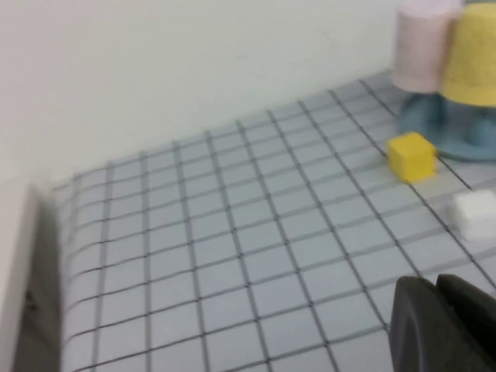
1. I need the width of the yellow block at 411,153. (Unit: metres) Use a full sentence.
A gripper closing on the yellow block at 411,153 needs an opening of about 0.051 m.
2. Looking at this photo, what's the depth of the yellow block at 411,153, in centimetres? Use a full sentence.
From the lens, the yellow block at 411,153 is about 49.4 cm away.
